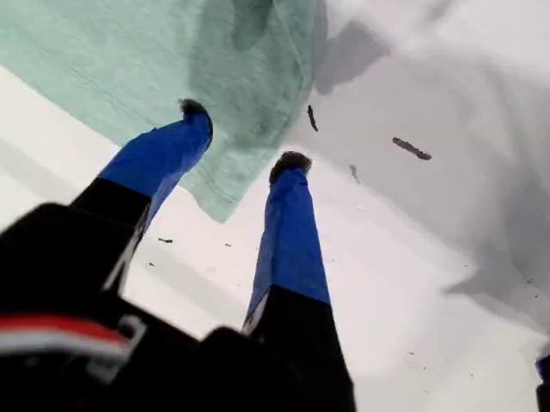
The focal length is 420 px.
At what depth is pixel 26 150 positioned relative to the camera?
11.71 inches

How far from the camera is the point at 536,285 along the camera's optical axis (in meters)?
0.19

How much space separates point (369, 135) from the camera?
7.00 inches

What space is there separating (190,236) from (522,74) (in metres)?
0.20

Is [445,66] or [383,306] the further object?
[383,306]

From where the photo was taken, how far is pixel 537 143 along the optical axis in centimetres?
15.2

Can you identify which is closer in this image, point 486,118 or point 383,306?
point 486,118

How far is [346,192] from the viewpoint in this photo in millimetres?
200

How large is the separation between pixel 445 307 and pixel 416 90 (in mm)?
119

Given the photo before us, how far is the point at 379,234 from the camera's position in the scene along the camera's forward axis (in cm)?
20.8

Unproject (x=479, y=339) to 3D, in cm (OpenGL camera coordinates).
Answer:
(10.8, -7.0, -22.3)

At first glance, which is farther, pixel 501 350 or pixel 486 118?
pixel 501 350

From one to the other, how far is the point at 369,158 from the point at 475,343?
4.77 inches

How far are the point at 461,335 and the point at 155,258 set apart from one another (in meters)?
0.20

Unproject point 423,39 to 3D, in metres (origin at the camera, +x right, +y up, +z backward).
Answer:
(0.052, 0.058, -0.147)

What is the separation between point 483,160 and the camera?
165mm

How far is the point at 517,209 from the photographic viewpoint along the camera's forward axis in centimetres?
17.0

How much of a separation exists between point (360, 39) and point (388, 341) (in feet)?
0.58

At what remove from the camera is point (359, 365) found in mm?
277

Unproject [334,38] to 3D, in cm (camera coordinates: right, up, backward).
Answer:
(2.3, 6.3, -16.0)

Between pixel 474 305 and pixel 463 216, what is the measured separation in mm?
56
